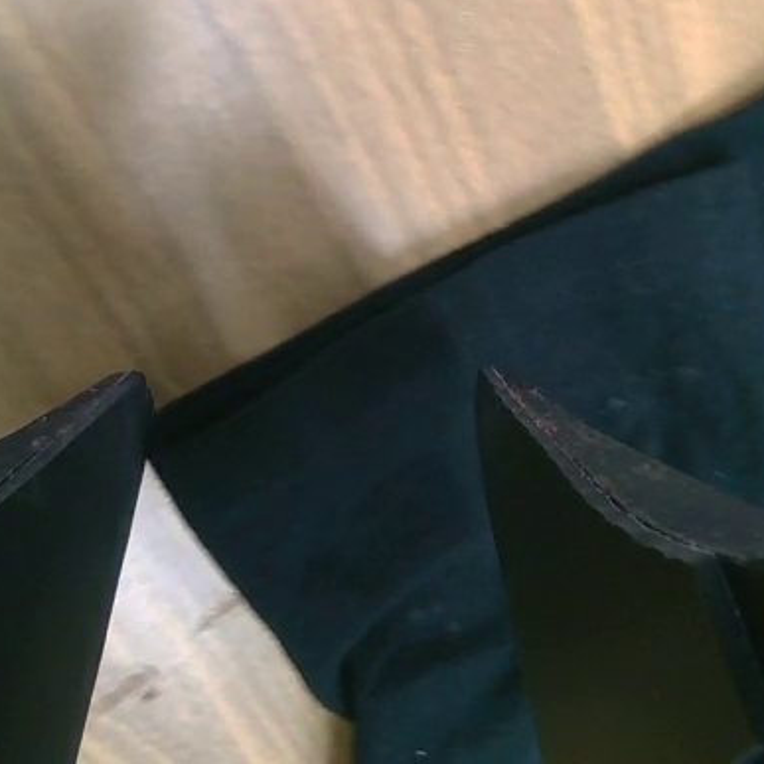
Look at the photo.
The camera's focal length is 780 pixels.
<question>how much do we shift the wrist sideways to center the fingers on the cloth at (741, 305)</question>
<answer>10.9 centimetres to the right</answer>
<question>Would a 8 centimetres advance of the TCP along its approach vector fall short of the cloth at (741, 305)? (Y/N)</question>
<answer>N</answer>
